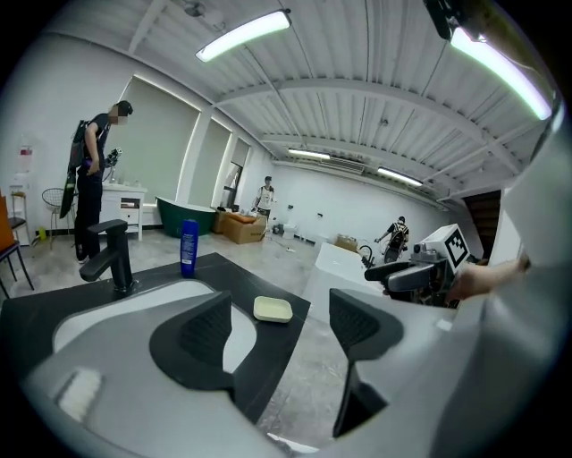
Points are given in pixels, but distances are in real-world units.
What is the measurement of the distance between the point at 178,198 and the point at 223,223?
1.128 m

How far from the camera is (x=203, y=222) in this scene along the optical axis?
2.485 metres

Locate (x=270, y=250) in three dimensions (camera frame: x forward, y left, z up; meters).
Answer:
(2.995, 0.286, -0.547)

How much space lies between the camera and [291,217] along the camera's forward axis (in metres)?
5.018

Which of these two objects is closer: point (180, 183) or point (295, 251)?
point (180, 183)

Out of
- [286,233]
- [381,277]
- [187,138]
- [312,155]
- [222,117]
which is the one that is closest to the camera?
[381,277]

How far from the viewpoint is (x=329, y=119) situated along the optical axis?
2.170 meters

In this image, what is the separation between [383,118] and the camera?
61.92 inches

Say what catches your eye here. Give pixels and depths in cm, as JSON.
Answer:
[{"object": "soap bar", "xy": [273, 309], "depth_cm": 34.6}]

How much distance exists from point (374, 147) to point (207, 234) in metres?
4.301

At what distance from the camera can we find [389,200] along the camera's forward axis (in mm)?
3820

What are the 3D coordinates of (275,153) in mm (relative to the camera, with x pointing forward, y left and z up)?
(4441, 259, 2614)

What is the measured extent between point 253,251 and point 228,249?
0.505 m

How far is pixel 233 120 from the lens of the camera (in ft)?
8.607

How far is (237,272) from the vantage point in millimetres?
516

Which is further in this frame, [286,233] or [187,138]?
[286,233]

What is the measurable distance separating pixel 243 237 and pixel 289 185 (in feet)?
9.813

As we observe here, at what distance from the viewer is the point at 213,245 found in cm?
232.4
